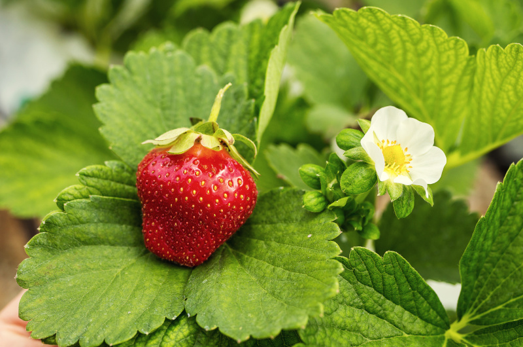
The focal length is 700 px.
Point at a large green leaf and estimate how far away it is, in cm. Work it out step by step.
Location: (150, 290)
Edge pixels: (19, 269), (338, 269)
Span in the image = 338 - 19 = 319 px
Physical span: about 8.7 cm
Depth = focal length * physical span / span in the image = 700 * 8.7 / 319 = 19.1 cm
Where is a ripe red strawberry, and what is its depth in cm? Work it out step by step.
Location: (195, 191)
Edge pixels: (174, 260), (227, 85)
Span in the image = sqrt((227 - 174)^2 + (260 - 85)^2) = 183 px
Physical span: about 5.0 cm
Depth = focal length * physical span / span in the image = 700 * 5.0 / 183 = 19.1 cm
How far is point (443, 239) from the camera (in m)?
0.237
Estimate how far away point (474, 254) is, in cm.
19.2
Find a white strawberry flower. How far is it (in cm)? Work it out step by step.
Location: (403, 148)
Edge pixels: (372, 118), (436, 181)
Span in the image = sqrt((436 - 372)^2 + (181 - 118)^2) = 90 px
Physical span: about 2.4 cm
Depth = focal length * physical span / span in the image = 700 * 2.4 / 90 = 18.7 cm
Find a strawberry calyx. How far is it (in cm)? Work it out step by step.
Location: (206, 137)
Edge pixels: (142, 142), (253, 142)
Span in the image = 253 - 142 = 111 px
Physical span: about 3.1 cm
Depth = focal length * physical span / span in the image = 700 * 3.1 / 111 = 19.5 cm
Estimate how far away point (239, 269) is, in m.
0.193
